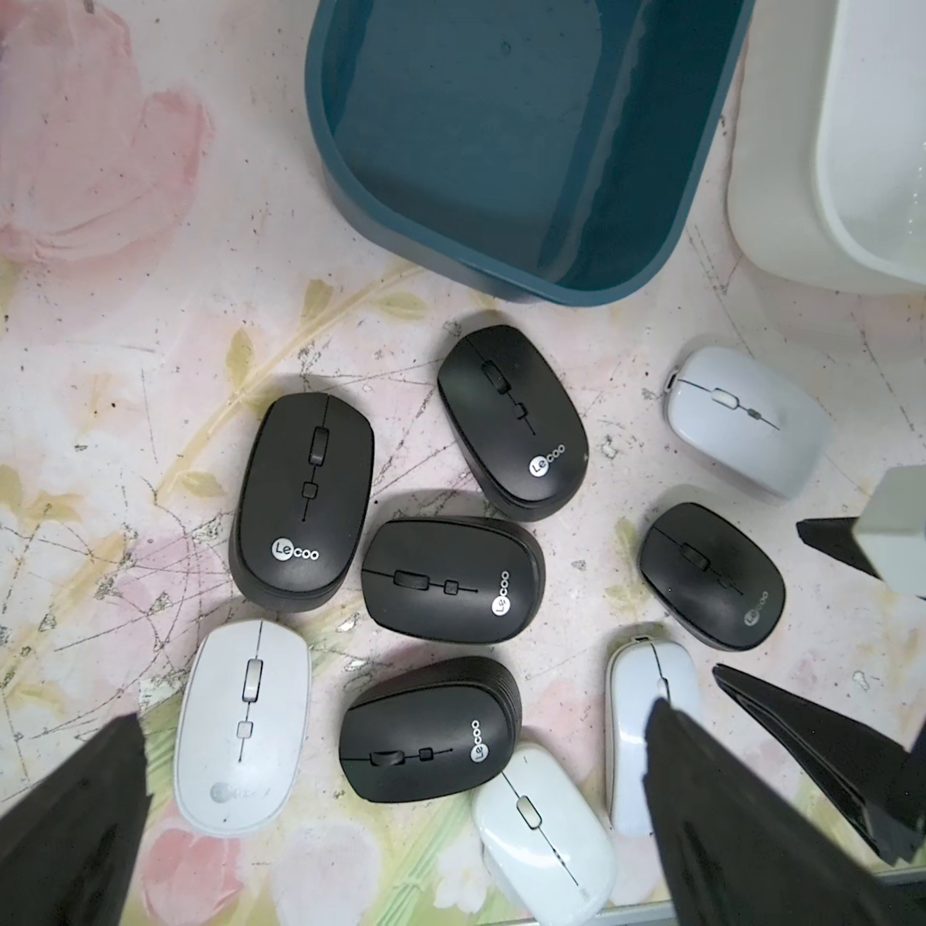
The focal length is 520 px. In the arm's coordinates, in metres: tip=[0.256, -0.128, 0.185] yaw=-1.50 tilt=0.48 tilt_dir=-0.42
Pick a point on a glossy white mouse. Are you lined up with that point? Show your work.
Glossy white mouse: pixel (550, 850)
Going straight down, the gripper lands at: (323, 554)
Gap right in the image ≈ 0.118 m
Gap up in the image ≈ -0.159 m
Image right, in the arm's axes = (cos(yaw), sin(yaw)) = (cos(-1.50), sin(-1.50)) = (0.071, -0.997)
Image up, in the arm's axes = (-sin(yaw), cos(yaw)) = (0.997, 0.071)
Move = gap right × image right + gap up × image up = 0.118 × (0.071, -0.997) + (-0.159) × (0.997, 0.071) = (-0.150, -0.129) m
Goal = tip + move = (0.256, -0.128) + (-0.150, -0.129) = (0.106, -0.257) m
Length of the move = √((-0.150)² + (-0.129)²) = 0.198 m
Lined up (within 0.02 m)? 0.198 ≥ 0.02, so no
